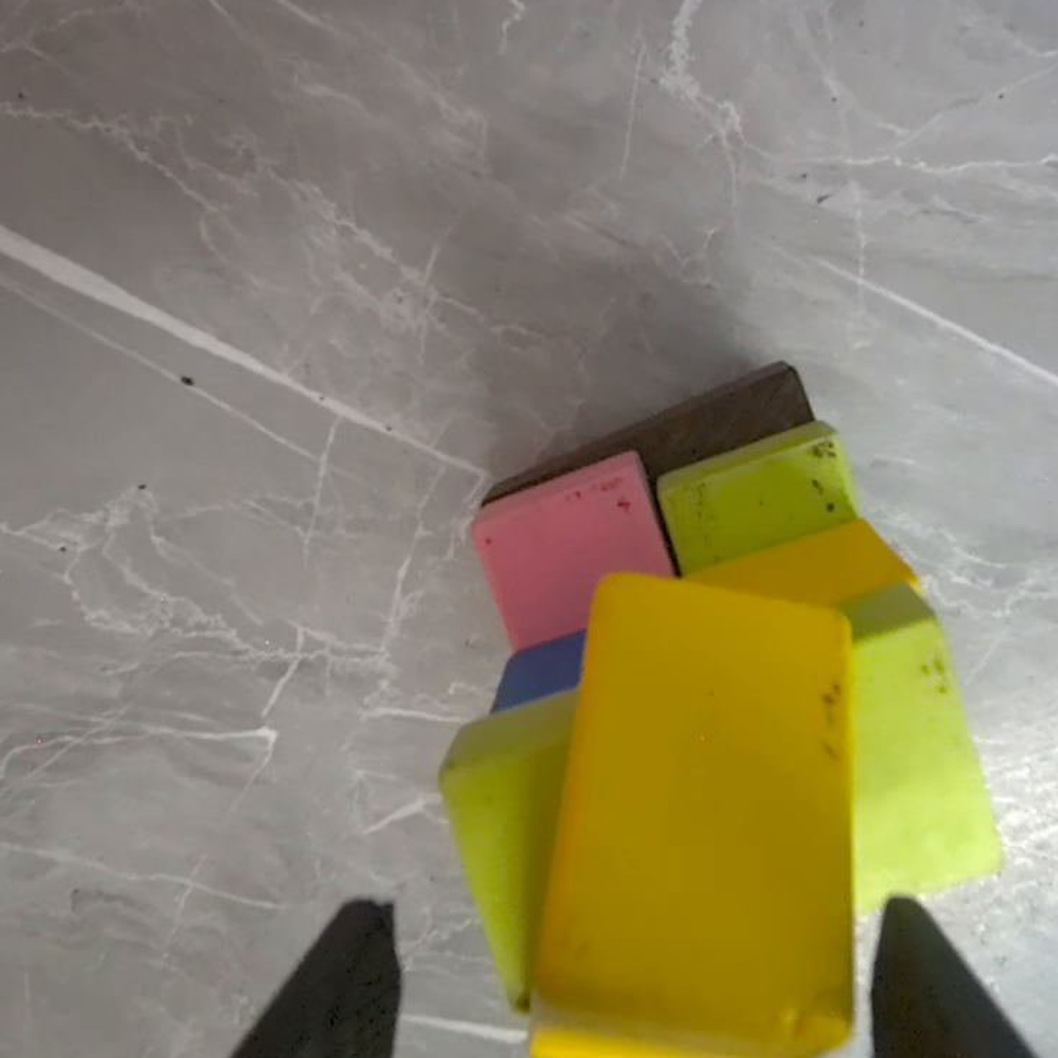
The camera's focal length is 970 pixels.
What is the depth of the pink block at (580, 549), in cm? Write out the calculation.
Physical size ≈ 2.8 cm
Opposite edges: (490, 583), (658, 521)
Size in the image = √((658 - 490)² + (583 - 521)²) = 179 px
Depth = focal length × physical size / size in the image = 970 × 2.8 / 179 = 15.2 cm
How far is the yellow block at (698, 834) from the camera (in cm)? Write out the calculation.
Physical size ≈ 2.7 cm
Opposite edges: (560, 813), (850, 859)
Size in the image = √((850 - 560)² + (859 - 813)²) = 294 px
Depth = focal length × physical size / size in the image = 970 × 2.7 / 294 = 8.9 cm
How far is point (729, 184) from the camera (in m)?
0.192
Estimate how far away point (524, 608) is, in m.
0.155
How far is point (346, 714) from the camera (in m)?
0.205
